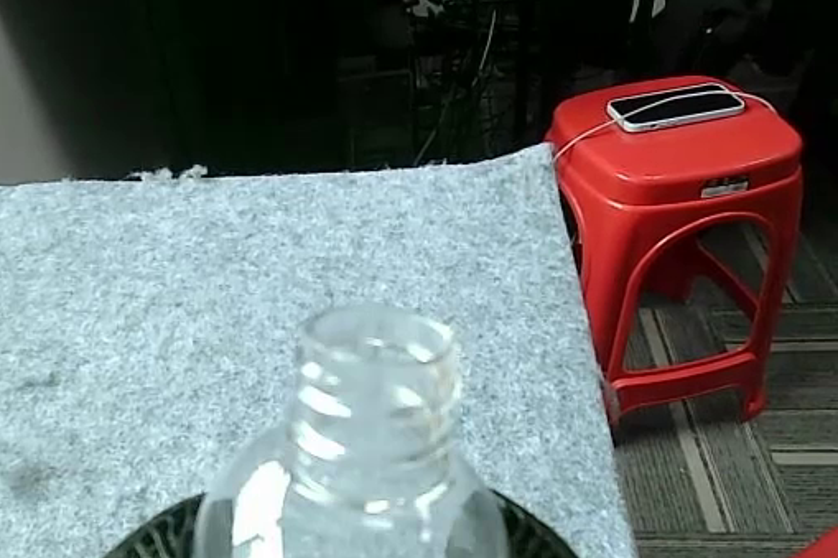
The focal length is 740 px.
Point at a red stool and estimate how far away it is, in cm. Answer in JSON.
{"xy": [682, 150], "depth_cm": 97.3}
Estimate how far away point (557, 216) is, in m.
0.346
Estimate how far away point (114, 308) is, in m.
0.328
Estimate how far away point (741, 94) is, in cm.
105.6
